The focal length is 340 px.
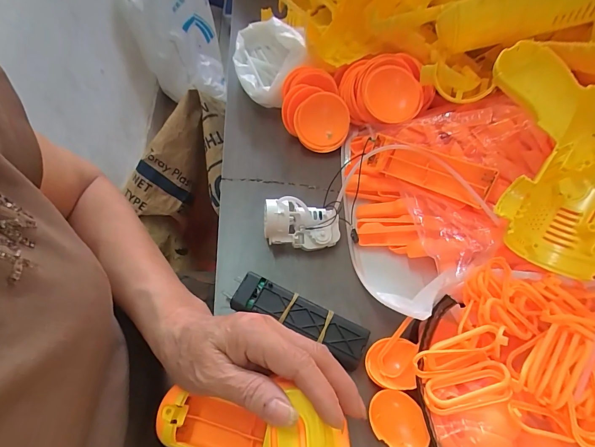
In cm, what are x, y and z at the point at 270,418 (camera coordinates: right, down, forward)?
(-1.5, 10.9, 18.9)

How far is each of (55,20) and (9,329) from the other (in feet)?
3.898

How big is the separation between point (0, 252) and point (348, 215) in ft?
0.845

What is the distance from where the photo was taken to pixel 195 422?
0.765ft

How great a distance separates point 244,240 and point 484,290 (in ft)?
0.670

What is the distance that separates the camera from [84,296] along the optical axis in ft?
0.648

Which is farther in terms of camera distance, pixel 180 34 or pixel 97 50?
pixel 180 34

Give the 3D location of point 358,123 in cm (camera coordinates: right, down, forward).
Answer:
(6.9, -11.2, 37.9)

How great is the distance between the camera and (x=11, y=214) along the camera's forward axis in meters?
0.176

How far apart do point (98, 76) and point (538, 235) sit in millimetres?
1147

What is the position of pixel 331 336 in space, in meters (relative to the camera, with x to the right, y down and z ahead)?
(0.026, 0.087, 0.260)

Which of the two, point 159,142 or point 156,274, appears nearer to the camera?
point 156,274

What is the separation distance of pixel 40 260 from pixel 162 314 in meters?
0.085

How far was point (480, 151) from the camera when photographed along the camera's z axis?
0.972ft

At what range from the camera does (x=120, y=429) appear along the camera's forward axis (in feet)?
0.736

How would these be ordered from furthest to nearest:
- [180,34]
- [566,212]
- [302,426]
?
[180,34] > [566,212] > [302,426]

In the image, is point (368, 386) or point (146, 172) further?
point (146, 172)

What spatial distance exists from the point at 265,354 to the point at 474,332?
0.142 m

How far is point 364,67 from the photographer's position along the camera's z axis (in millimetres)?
359

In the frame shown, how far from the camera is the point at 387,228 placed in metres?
0.311

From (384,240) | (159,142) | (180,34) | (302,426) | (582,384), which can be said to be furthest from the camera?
(180,34)

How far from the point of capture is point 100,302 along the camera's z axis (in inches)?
8.26

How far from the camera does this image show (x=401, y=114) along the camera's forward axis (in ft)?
1.150
